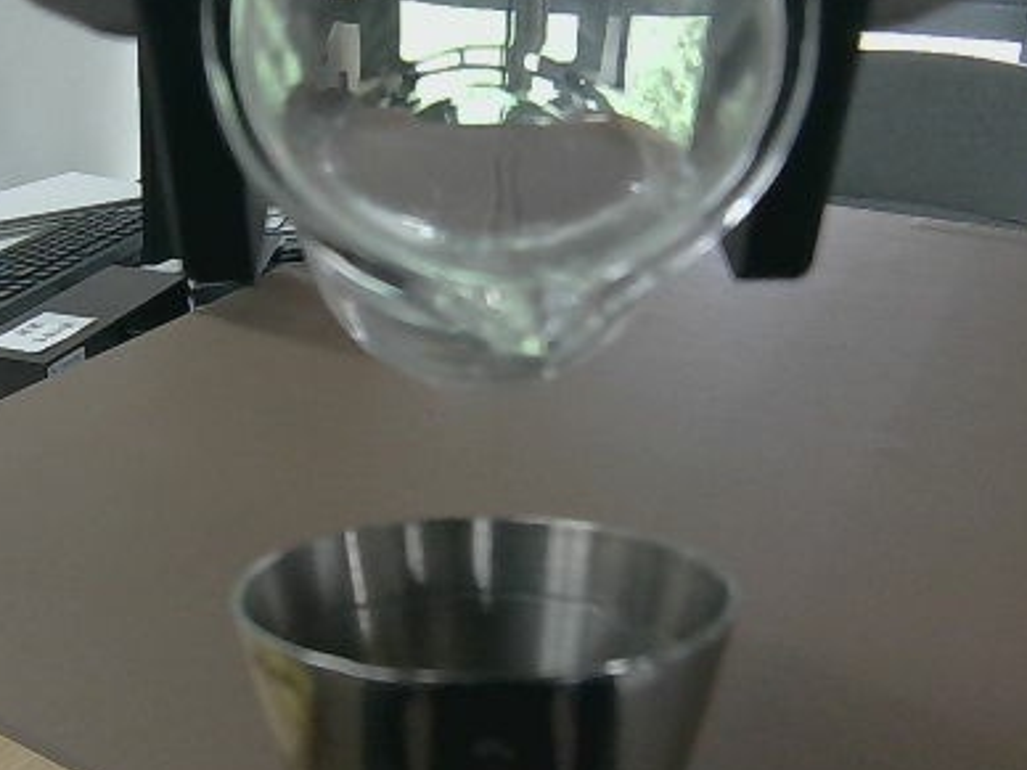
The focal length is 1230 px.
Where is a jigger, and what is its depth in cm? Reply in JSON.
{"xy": [483, 686], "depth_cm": 9.7}
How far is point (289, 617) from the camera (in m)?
0.129
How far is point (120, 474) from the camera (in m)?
0.671
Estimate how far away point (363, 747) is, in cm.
10.4
